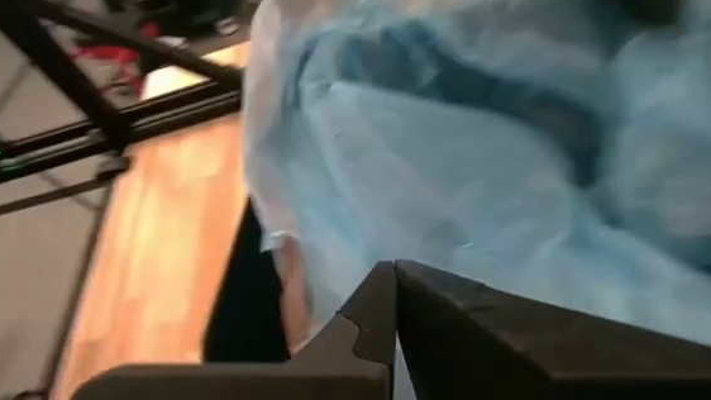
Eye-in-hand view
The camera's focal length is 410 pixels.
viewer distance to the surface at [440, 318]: 7.4 cm
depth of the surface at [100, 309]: 44.3 cm
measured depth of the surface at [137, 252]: 48.1 cm
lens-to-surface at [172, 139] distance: 59.7 cm
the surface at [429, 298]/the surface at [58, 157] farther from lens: the surface at [58, 157]
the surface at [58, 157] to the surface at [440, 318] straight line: 72.9 cm
